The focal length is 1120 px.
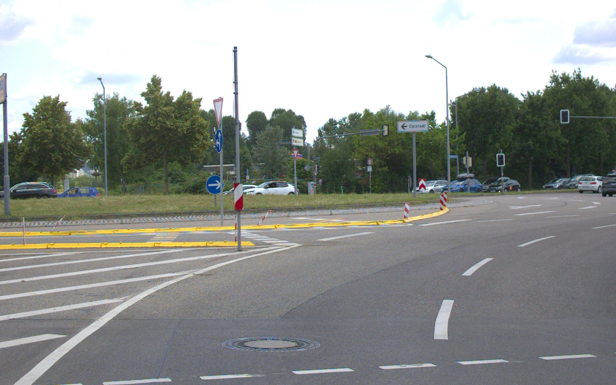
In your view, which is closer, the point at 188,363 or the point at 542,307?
the point at 188,363

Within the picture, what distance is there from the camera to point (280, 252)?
787 inches

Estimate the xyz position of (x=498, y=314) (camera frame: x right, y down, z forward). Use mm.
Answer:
(2041, 1296, 11965)

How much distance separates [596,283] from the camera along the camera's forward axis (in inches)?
595

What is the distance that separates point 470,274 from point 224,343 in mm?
7064

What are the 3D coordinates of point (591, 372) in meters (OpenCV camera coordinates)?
(2.16, 1.36, 8.51)

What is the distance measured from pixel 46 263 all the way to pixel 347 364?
33.0ft

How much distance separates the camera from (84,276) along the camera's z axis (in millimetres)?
15761

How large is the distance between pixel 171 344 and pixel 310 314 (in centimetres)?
242

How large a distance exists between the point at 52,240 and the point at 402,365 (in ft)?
51.4

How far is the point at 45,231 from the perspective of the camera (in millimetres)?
25490

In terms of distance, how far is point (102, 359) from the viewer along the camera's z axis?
890cm

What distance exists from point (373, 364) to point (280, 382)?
103 centimetres

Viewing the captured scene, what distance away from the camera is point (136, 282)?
15.0 m

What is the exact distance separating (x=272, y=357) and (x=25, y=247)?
13.0 meters

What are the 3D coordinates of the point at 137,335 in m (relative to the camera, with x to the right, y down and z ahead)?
(-1.58, 1.32, 10.36)

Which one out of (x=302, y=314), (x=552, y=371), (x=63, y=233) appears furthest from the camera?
(x=63, y=233)

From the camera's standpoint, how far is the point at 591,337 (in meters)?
10.4

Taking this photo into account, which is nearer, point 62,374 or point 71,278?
point 62,374

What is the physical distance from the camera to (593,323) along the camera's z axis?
1134 centimetres

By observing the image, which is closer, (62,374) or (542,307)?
(62,374)

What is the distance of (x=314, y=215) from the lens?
32887 mm

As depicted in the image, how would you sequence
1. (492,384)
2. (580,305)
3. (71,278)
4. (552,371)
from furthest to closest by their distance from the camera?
(71,278)
(580,305)
(552,371)
(492,384)
